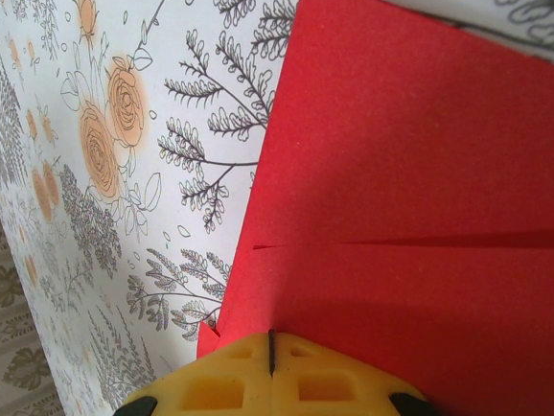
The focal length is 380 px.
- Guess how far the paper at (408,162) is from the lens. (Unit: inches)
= 2.2
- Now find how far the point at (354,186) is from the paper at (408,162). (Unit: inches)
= 0.4
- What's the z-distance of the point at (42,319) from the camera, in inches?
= 17.8
